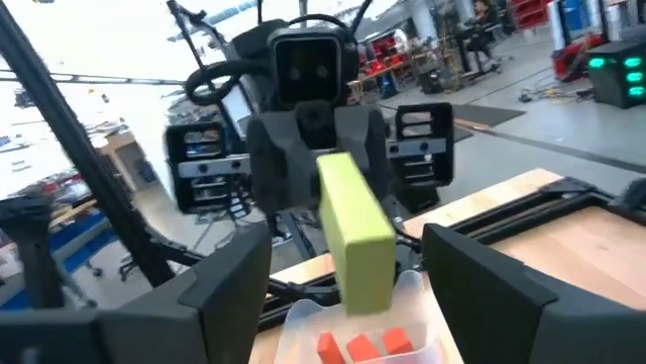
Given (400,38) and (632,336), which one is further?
(400,38)

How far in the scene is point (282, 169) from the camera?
18.7 cm

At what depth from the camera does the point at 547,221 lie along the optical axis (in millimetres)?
540

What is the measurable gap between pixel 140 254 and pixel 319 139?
478mm

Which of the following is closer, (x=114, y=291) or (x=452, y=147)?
(x=452, y=147)

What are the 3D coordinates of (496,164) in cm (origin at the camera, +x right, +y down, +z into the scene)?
(150.2, -13.0, 278.3)

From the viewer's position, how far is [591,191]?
0.534 m

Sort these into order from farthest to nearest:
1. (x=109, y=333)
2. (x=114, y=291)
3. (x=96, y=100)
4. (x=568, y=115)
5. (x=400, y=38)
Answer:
(x=400, y=38) > (x=96, y=100) > (x=114, y=291) > (x=568, y=115) > (x=109, y=333)

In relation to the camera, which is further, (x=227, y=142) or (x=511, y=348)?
(x=227, y=142)

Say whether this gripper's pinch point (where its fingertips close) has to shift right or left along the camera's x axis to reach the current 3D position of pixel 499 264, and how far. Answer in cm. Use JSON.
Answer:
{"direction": "right", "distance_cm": 3.0}

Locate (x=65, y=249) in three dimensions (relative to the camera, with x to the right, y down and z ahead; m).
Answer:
(-2.613, 0.711, 3.273)

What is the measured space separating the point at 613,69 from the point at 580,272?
3.382 m

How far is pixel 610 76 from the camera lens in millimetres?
2841

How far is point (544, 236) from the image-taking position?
51.5 centimetres

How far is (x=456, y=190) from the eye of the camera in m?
2.614

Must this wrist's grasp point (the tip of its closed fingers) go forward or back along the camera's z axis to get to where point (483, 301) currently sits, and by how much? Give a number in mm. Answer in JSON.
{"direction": "back", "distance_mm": 36}

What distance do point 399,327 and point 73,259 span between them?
3.993 meters

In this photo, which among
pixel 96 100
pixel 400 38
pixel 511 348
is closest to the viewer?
pixel 511 348

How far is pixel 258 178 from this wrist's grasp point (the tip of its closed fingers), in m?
0.105

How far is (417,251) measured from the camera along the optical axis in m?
0.591

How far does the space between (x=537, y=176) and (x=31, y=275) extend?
0.995m

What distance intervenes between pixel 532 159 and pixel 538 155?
0.079 meters

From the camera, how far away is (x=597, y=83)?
3050 mm

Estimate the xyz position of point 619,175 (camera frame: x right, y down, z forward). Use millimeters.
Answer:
(1825, -24, 1970)

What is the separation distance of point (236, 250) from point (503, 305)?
0.061 meters

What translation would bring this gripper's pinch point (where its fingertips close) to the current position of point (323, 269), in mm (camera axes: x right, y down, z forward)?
(-7, 171, 576)

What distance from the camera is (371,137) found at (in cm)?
19.1
